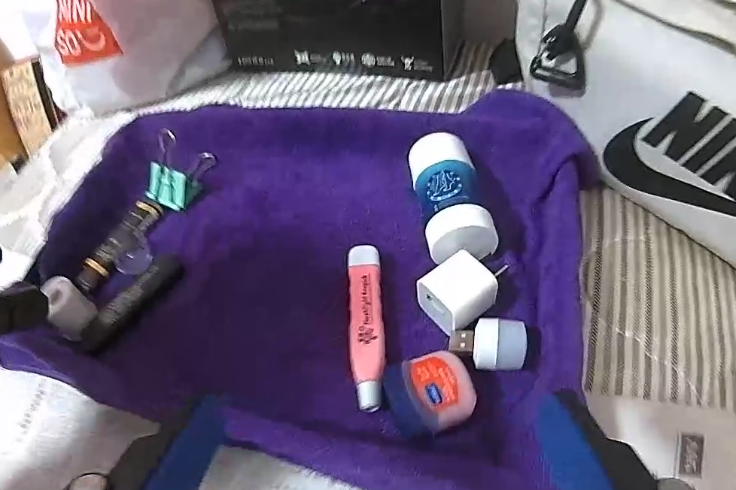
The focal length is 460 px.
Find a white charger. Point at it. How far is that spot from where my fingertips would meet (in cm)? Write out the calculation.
Where the fingertips would meet: at (387, 396), depth ≈ 12.9 cm
White charger: at (454, 291), depth ≈ 21.0 cm
Ahead = object depth - fingertip depth = 21.0 - 12.9 = 8.1 cm
Right of the fingertips ≈ 3.2 cm
Down from the fingertips ≈ -2.6 cm
Straight-line distance = √(ahead² + right² + down²) = √(8.1² + 3.2² + (-2.6)²) = 9.1 cm
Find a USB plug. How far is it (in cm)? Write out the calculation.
Position in the image: (494, 341)
Edges: (448, 344), (528, 344)
Size in the image = 528 - 448 = 80 px
Real size ≈ 3.6 cm
Depth = focal length × real size / size in the image = 460 × 3.6 / 80 = 20.7 cm
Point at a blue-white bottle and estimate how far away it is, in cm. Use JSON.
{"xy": [447, 197], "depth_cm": 23.3}
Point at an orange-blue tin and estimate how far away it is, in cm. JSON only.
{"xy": [431, 385], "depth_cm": 19.0}
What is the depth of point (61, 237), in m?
0.27
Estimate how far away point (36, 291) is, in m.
0.16
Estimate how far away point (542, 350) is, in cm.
20.1
